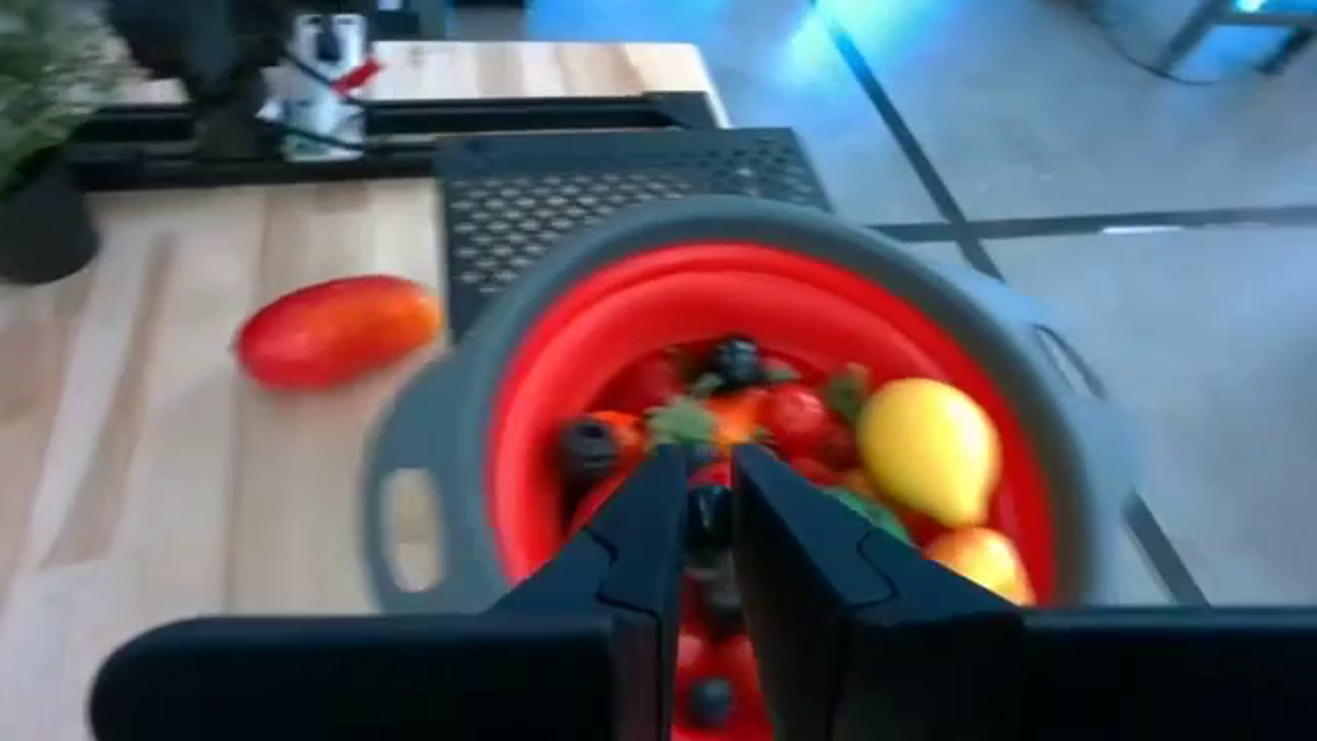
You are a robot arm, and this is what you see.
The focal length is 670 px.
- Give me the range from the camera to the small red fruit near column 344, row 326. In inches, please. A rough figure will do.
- About 16in.
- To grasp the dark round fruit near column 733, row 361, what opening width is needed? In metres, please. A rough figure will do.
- About 0.02m.
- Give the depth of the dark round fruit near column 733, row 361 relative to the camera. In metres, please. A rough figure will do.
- About 0.25m.
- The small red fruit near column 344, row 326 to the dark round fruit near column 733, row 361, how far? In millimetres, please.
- About 258mm.
